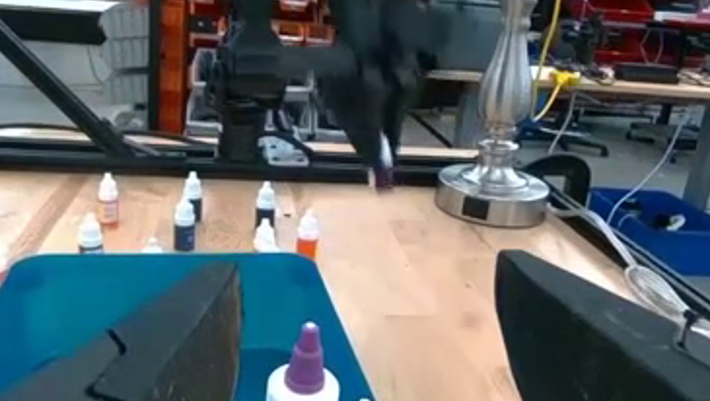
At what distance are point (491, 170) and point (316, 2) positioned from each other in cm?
164.3

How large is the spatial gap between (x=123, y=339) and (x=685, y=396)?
0.192ft

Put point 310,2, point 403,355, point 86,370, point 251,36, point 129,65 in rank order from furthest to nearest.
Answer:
point 129,65 → point 310,2 → point 251,36 → point 403,355 → point 86,370

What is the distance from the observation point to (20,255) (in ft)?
1.708

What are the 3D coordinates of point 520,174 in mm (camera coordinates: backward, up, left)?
(-748, 31, -190)

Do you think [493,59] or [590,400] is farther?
[493,59]

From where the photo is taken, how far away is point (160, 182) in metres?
0.726

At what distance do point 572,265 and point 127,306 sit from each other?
415 mm

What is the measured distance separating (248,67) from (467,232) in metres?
0.299

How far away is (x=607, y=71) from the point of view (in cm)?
259.6

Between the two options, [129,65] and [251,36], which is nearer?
[251,36]

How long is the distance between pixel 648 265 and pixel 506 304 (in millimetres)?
551

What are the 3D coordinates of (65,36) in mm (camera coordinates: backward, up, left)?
(-3323, 906, 1601)

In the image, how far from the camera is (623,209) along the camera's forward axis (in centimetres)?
274.1

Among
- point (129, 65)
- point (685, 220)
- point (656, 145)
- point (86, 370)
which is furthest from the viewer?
point (656, 145)

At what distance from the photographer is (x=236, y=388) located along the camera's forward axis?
1.265ft

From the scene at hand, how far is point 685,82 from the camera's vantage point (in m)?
2.599

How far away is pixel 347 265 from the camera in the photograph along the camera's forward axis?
57.2cm

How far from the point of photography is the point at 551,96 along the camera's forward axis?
2377 mm

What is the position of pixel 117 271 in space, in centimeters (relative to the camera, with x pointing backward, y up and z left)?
(-38.9, -4.5, 14.9)

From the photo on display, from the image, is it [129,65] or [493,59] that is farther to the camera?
[129,65]

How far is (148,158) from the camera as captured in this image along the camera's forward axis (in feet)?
2.430

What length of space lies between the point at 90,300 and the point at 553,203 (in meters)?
0.546
